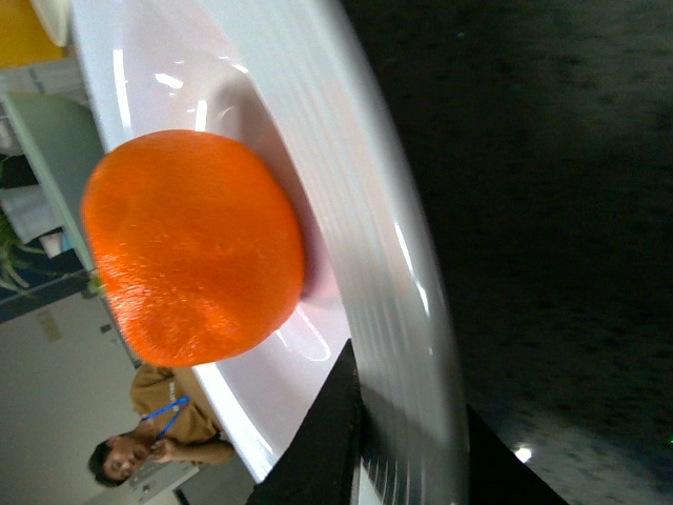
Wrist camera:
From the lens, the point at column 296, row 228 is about 5 in away.
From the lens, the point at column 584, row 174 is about 3 in away.
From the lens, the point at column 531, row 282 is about 4 in away.
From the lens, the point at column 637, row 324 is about 3 in away.
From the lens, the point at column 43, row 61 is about 13 in away.
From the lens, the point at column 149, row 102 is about 7 in away.
